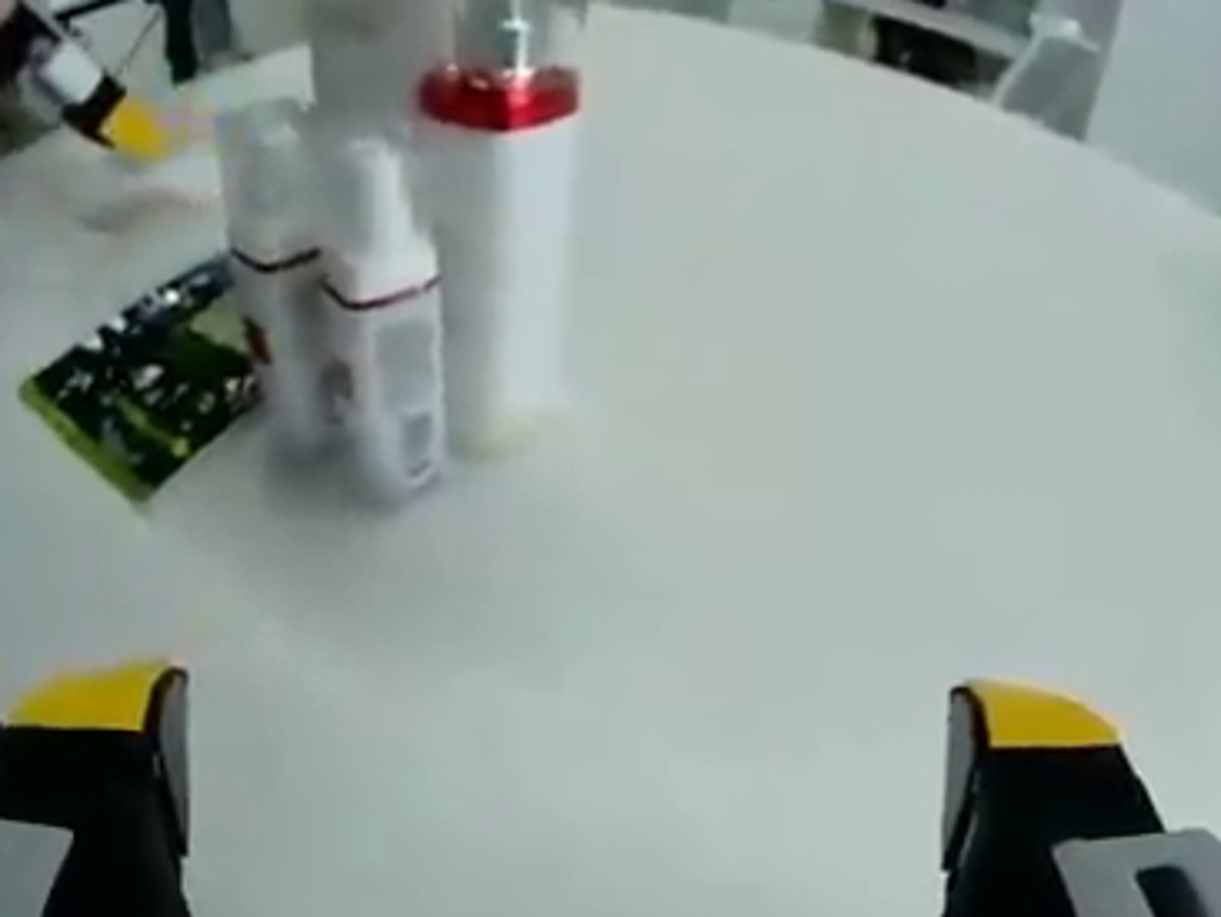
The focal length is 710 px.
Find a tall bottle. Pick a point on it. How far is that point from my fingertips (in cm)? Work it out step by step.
Where the fingertips would meet: at (599, 644), depth ≈ 12.8 cm
Tall bottle: at (378, 255), depth ≈ 17.2 cm
Ahead = object depth − fingertip depth = 17.2 − 12.8 = 4.4 cm
Right of the fingertips ≈ -5.2 cm
Down from the fingertips ≈ -8.1 cm
Total distance = √(ahead² + right² + down²) = √(4.4² + (-5.2)² + (-8.1)²) = 10.6 cm
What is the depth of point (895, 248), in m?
0.412
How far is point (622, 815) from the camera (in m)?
0.149
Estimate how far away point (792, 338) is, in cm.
32.0
